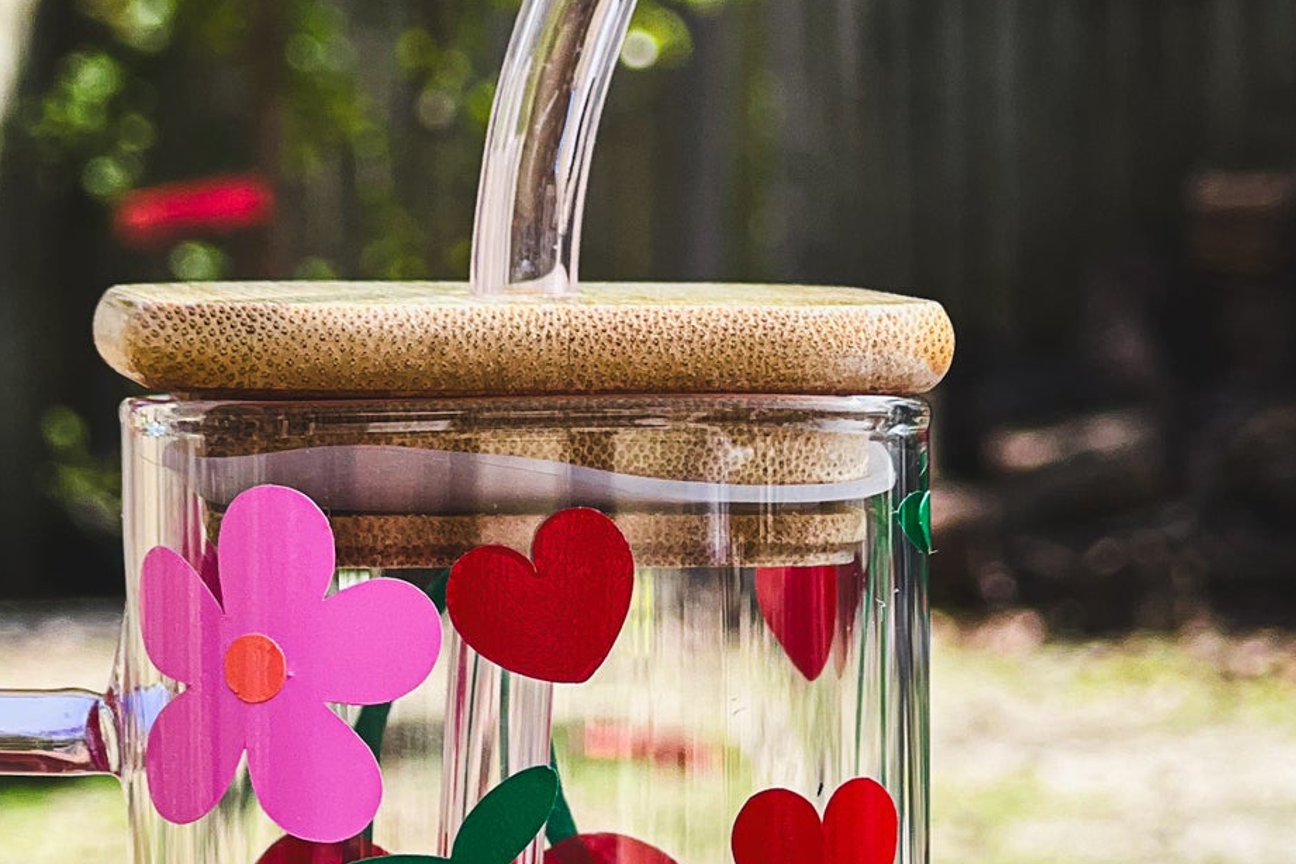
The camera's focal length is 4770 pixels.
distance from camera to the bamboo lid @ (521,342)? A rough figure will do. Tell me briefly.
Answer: Approximately 386mm.
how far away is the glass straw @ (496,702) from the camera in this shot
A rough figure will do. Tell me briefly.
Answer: Around 400mm.
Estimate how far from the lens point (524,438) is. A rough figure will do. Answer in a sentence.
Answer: I'd estimate 393mm.
